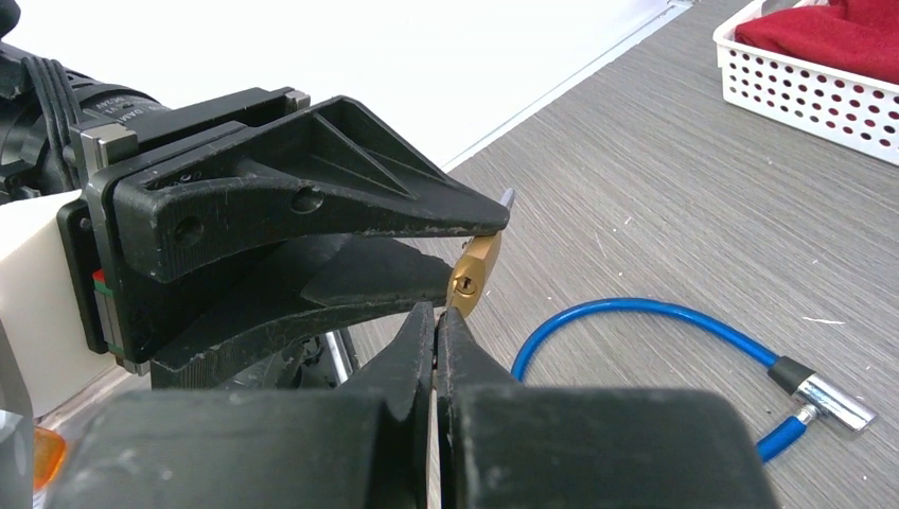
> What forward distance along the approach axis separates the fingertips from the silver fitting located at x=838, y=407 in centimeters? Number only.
3.6
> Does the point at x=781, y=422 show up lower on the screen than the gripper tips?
yes
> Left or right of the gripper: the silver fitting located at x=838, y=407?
right
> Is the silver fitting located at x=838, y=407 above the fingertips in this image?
no
